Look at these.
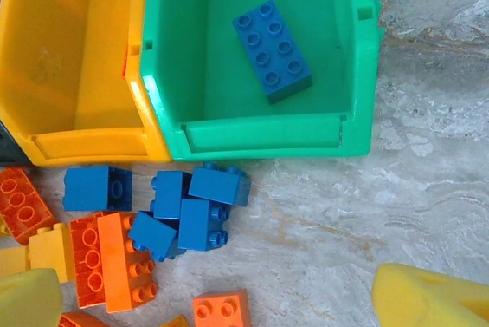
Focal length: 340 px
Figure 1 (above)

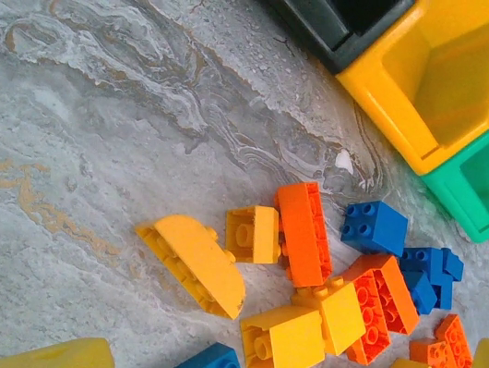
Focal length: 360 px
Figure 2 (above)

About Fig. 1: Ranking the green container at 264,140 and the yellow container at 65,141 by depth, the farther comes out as the yellow container.
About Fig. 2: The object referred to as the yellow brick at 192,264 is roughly 6 cm long.
